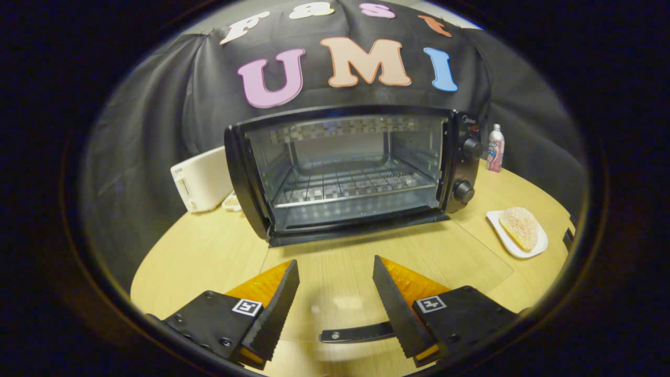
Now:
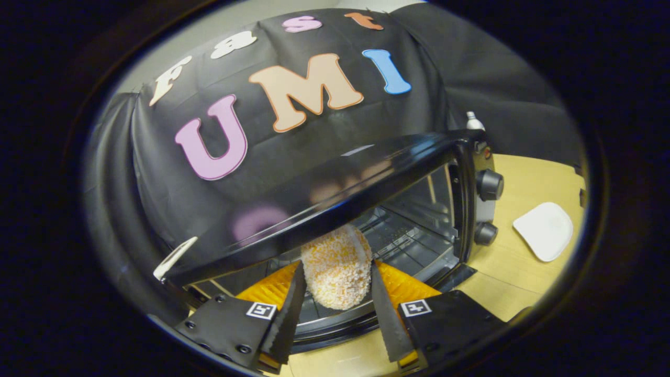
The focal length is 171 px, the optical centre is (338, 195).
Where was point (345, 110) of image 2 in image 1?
[392, 87]
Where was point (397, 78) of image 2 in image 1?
[447, 78]
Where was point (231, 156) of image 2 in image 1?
[284, 92]
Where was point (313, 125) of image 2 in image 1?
[361, 90]
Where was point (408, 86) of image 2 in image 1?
[455, 87]
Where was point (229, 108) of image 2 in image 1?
[296, 58]
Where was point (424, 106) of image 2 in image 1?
[463, 107]
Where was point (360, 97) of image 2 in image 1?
[408, 81]
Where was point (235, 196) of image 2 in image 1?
hidden
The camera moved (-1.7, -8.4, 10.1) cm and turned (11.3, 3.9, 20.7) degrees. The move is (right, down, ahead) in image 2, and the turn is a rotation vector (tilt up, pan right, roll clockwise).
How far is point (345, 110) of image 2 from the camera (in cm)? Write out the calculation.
In image 1: (392, 87)
Lens distortion: too large to triangulate
Depth by eye ≈ 55.8 cm
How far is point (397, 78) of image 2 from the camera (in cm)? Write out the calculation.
In image 1: (447, 78)
Lens distortion: too large to triangulate
Depth by eye ≈ 56.0 cm
